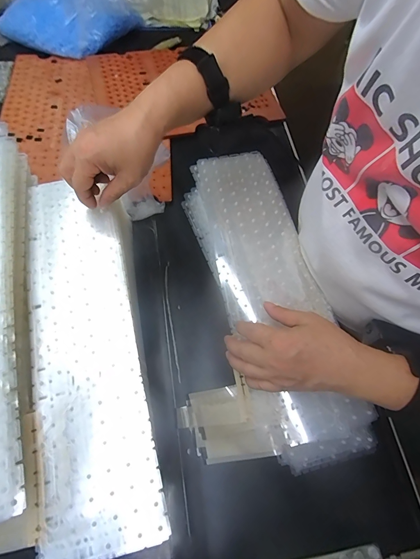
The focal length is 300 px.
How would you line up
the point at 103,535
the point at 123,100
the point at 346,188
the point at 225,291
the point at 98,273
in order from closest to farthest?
the point at 103,535 < the point at 346,188 < the point at 98,273 < the point at 225,291 < the point at 123,100

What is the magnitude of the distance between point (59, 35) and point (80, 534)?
0.915 m

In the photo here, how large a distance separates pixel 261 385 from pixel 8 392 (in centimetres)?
25.7

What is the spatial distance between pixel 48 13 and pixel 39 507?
0.938 m

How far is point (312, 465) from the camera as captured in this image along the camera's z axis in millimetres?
365

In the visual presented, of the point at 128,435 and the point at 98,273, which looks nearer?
the point at 128,435

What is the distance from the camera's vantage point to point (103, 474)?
273 millimetres

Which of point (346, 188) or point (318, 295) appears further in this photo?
point (318, 295)

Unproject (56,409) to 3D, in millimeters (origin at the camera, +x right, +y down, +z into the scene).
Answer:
(-154, 132, 294)

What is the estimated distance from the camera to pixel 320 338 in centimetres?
30.5

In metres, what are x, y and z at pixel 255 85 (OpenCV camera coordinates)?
(0.054, -0.231, 0.373)

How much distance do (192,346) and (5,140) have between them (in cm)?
37.7

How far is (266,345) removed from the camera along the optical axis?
319 millimetres

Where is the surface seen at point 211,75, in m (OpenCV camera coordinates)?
(0.001, -0.225, 0.344)

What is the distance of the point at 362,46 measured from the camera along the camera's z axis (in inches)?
10.01

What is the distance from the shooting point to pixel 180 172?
2.220 ft

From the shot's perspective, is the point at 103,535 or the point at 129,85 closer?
the point at 103,535

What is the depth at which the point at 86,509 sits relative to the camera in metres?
0.261

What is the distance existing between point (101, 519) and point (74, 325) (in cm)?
18.6

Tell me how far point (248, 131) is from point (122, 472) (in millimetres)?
673

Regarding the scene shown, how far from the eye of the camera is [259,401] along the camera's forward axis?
37.2 cm

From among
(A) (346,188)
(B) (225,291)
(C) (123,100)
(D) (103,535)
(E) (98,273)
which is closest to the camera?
(D) (103,535)

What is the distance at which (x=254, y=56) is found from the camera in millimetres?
347
